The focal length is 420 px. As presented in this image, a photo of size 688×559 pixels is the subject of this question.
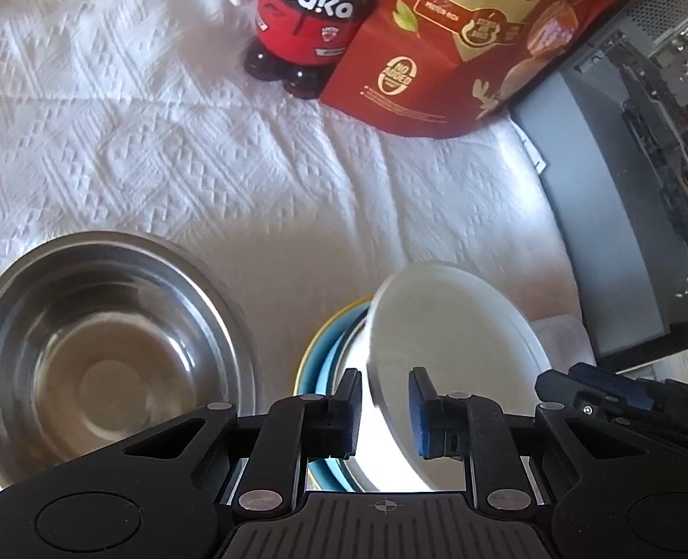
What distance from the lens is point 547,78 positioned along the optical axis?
425 mm

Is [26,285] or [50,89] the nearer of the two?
[26,285]

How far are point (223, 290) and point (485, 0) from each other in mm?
277

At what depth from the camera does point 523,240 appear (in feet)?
1.400

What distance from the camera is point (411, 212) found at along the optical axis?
388mm

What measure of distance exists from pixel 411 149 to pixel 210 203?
21.6 centimetres

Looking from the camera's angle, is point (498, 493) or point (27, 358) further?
point (27, 358)

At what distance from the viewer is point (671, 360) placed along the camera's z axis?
28.5 cm

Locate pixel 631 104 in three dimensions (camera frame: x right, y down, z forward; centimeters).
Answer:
(31.1, -19.4, 35.8)

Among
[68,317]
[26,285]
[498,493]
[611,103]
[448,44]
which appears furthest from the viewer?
[611,103]

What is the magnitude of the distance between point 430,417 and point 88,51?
0.388m

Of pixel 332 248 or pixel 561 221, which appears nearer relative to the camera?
pixel 332 248

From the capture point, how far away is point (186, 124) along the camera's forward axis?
328 mm

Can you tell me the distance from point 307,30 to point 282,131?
95 millimetres

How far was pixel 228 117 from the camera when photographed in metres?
0.342

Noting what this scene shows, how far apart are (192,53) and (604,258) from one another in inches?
17.42

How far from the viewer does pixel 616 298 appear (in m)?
0.350

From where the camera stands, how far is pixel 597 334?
0.367m

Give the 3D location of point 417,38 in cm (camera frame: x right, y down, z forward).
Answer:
(5.6, -20.0, 30.7)

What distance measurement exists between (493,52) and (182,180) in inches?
11.03

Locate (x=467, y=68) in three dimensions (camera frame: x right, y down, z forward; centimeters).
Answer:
(10.2, -18.2, 32.1)

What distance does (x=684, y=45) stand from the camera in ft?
0.850

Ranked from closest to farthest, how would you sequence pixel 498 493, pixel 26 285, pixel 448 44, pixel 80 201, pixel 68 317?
pixel 498 493, pixel 26 285, pixel 68 317, pixel 80 201, pixel 448 44
